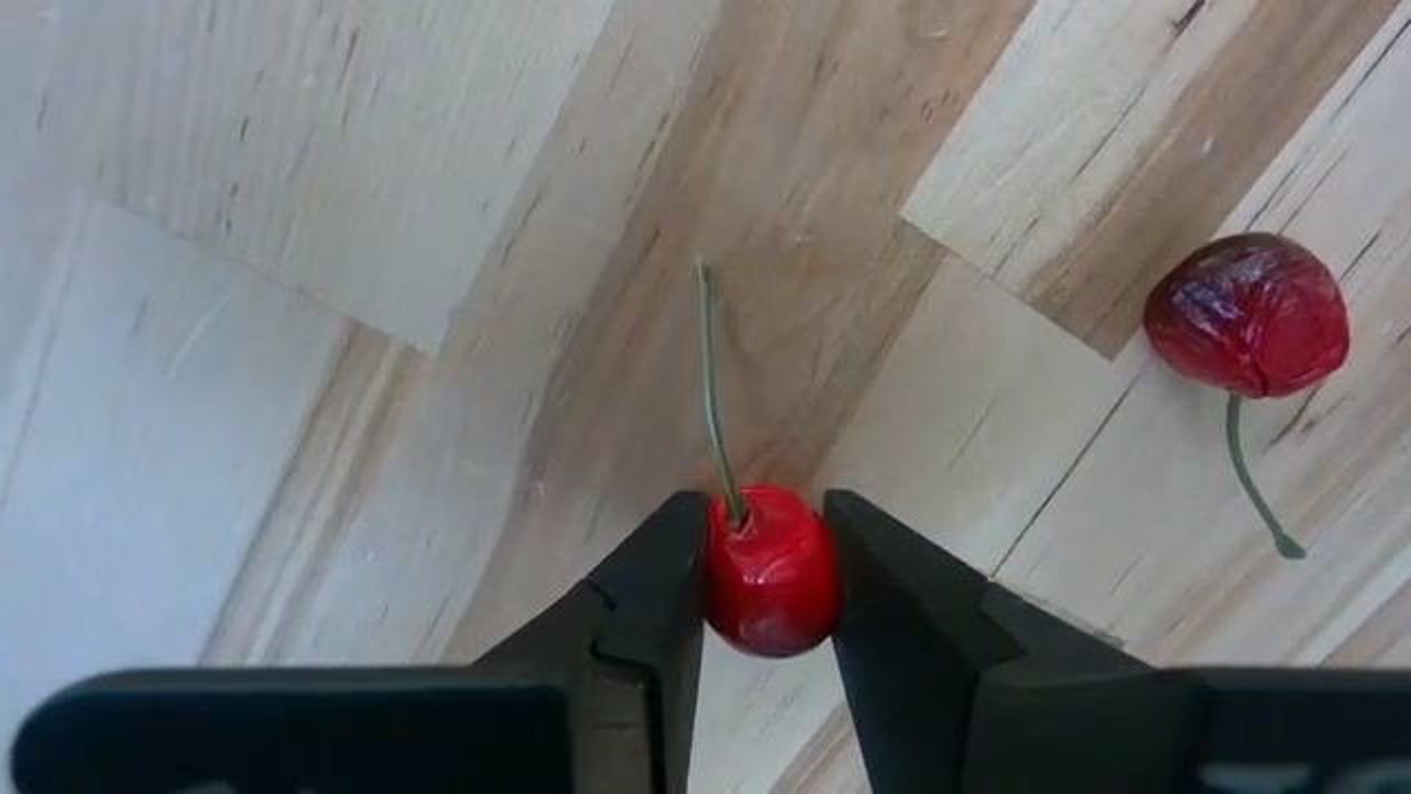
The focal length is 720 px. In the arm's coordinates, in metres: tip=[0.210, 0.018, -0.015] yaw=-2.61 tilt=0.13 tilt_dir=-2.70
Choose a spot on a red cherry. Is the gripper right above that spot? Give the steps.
Red cherry: at (770, 578)
Spot straight below the gripper: (777, 528)
Error right in the image ≈ -0.005 m
Error up in the image ≈ 0.004 m
Image right, in the arm's axes = (cos(yaw), sin(yaw)) = (cos(-2.61), sin(-2.61)) = (-0.862, -0.507)
Image up, in the arm's axes = (-sin(yaw), cos(yaw)) = (0.507, -0.862)
Move = error right × image right + error up × image up = -0.005 × (-0.862, -0.507) + 0.004 × (0.507, -0.862) = (0.006, -0.001) m
Goal = tip + move = (0.210, 0.018) + (0.006, -0.001) = (0.216, 0.017) m
Length of the move = √(0.006² + (-0.001)²) = 0.006 m
Lined up (within 0.02 m)? 0.006 < 0.02, so yes
